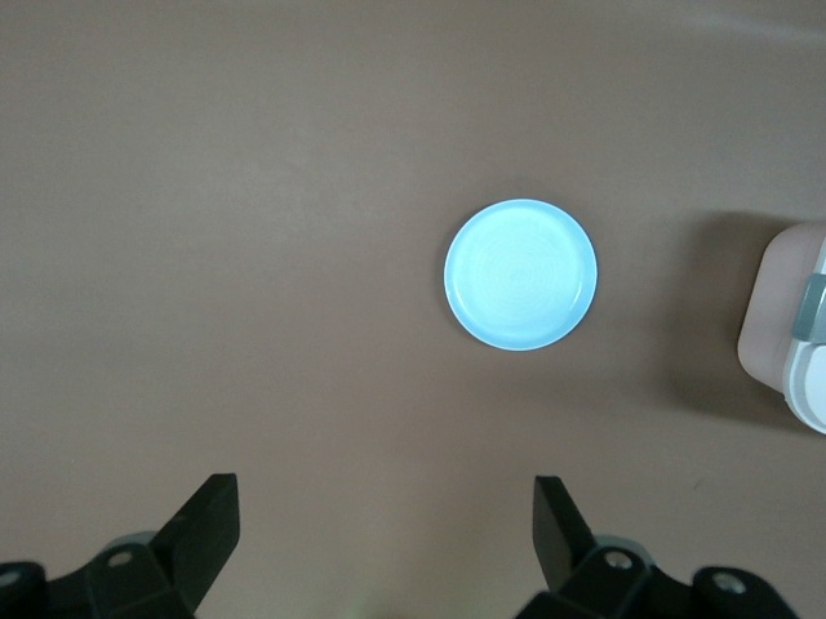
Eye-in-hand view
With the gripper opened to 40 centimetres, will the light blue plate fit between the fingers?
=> yes
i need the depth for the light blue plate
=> 62.5 centimetres
